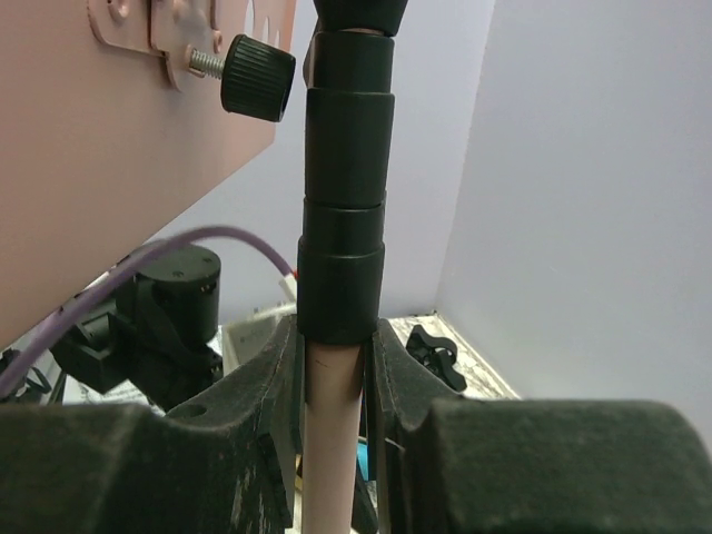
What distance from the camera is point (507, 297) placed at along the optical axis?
2.670ft

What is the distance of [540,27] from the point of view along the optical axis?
28.07 inches

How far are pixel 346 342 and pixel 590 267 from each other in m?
0.623

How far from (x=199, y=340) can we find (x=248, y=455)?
26.0cm

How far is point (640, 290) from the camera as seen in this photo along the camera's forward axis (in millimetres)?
566

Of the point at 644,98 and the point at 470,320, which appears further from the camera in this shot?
the point at 470,320

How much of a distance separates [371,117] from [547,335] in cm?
70.7

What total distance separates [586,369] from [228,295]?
2.132 feet

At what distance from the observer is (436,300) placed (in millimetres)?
1057

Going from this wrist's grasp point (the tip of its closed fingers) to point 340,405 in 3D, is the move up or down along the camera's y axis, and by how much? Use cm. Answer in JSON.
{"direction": "down", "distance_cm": 2.0}

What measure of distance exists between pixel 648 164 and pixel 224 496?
2.139 feet

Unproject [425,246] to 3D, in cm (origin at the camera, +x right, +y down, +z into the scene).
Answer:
(14.8, -5.3, 98.0)

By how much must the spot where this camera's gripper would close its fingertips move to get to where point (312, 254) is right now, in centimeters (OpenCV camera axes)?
(-0.7, -2.4, -3.2)

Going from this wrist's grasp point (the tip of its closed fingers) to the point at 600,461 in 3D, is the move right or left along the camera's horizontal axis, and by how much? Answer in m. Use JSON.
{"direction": "right", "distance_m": 0.023}

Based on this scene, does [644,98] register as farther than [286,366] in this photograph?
Yes

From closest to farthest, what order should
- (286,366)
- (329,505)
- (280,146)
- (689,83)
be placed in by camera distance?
(286,366) < (329,505) < (689,83) < (280,146)

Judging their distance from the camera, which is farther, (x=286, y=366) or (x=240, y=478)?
(x=286, y=366)

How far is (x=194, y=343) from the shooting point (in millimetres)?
307

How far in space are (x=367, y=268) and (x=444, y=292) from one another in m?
0.925

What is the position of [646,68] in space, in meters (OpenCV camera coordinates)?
(0.368, -0.258, 0.551)

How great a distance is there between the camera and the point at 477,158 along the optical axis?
882 millimetres

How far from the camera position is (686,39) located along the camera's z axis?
0.509 metres

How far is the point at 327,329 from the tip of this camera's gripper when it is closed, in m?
0.029

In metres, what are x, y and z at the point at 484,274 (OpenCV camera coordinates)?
(0.252, 0.008, 0.878)

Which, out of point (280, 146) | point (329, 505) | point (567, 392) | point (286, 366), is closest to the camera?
point (286, 366)

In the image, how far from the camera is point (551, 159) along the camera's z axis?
0.704m

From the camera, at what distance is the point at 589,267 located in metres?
0.643
